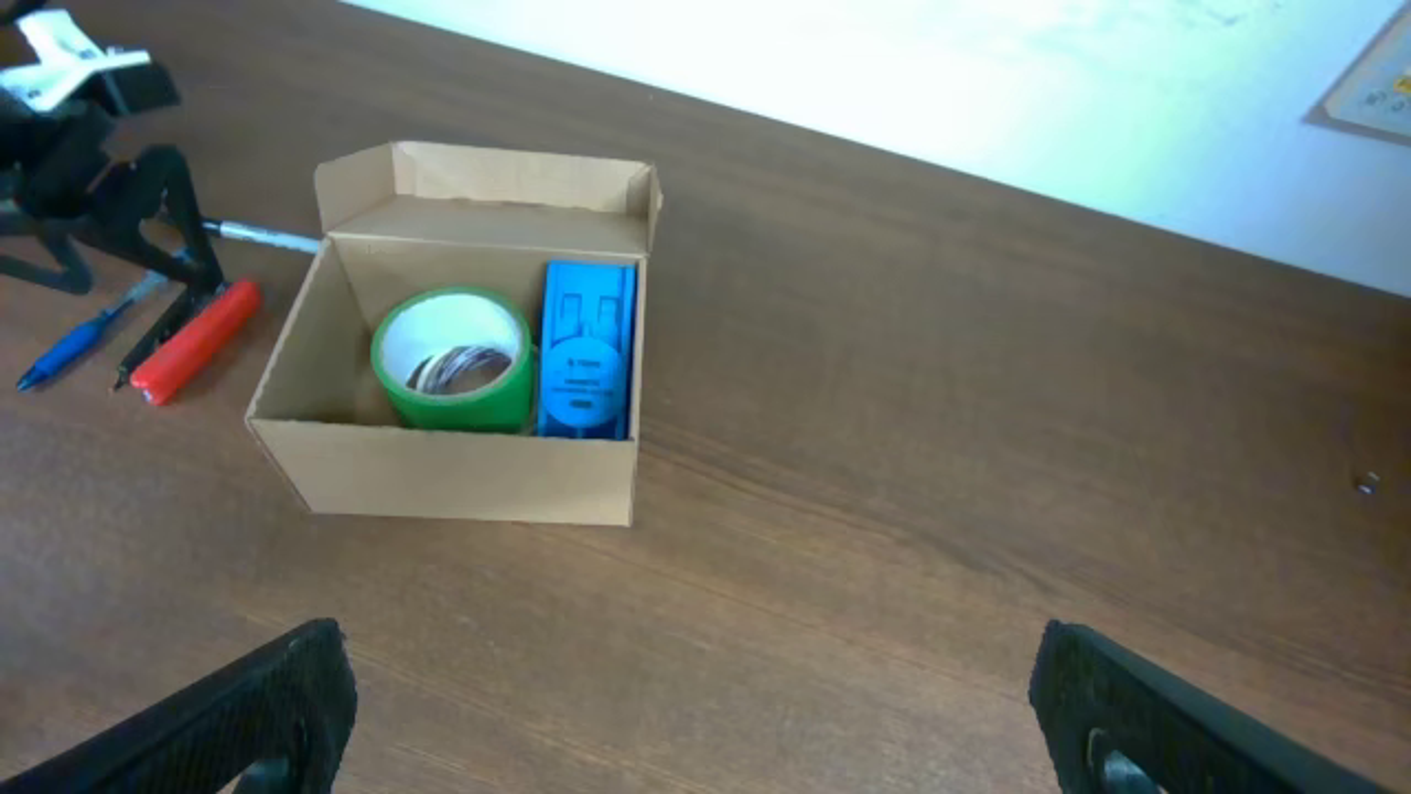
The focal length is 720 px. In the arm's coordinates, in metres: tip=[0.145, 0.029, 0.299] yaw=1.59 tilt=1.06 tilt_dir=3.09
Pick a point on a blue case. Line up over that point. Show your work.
Blue case: at (589, 290)
Going straight down, the gripper lands: below the picture
Gap right in the picture ≈ -0.042 m
Gap up in the picture ≈ 0.281 m
Picture right, in the arm's axes = (cos(yaw), sin(yaw)) = (cos(1.59), sin(1.59)) = (-0.019, 1.000)
Picture up, in the arm's axes = (-sin(yaw), cos(yaw)) = (-1.000, -0.019)
Move = gap right · picture right + gap up · picture up = -0.042 · (-0.019, 1.000) + 0.281 · (-1.000, -0.019) = (-0.280, -0.047) m
Target = tip + move = (0.145, 0.029) + (-0.280, -0.047) = (-0.135, -0.018) m
Distance to move = √((-0.280)² + (-0.047)²) = 0.284 m
Already lined up (within 0.02 m)? 0.284 ≥ 0.02, so no
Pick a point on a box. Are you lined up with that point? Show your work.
Box: at (448, 217)
Going straight down, the gripper lands: below the picture
Gap right in the picture ≈ -0.137 m
Gap up in the picture ≈ 0.332 m
Picture right, in the arm's axes = (cos(yaw), sin(yaw)) = (cos(1.59), sin(1.59)) = (-0.019, 1.000)
Picture up, in the arm's axes = (-sin(yaw), cos(yaw)) = (-1.000, -0.019)
Move = gap right · picture right + gap up · picture up = -0.137 · (-0.019, 1.000) + 0.332 · (-1.000, -0.019) = (-0.329, -0.143) m
Target = tip + move = (0.145, 0.029) + (-0.329, -0.143) = (-0.184, -0.114) m
Distance to move = √((-0.329)² + (-0.143)²) = 0.359 m
Lined up (within 0.02 m)? 0.359 ≥ 0.02, so no
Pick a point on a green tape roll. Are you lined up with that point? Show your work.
Green tape roll: at (453, 318)
Going straight down, the gripper lands: below the picture
Gap right in the picture ≈ -0.125 m
Gap up in the picture ≈ 0.268 m
Picture right, in the arm's axes = (cos(yaw), sin(yaw)) = (cos(1.59), sin(1.59)) = (-0.019, 1.000)
Picture up, in the arm's axes = (-sin(yaw), cos(yaw)) = (-1.000, -0.019)
Move = gap right · picture right + gap up · picture up = -0.125 · (-0.019, 1.000) + 0.268 · (-1.000, -0.019) = (-0.266, -0.130) m
Target = tip + move = (0.145, 0.029) + (-0.266, -0.130) = (-0.121, -0.101) m
Distance to move = √((-0.266)² + (-0.130)²) = 0.296 m
Lined up (within 0.02 m)? 0.296 ≥ 0.02, so no
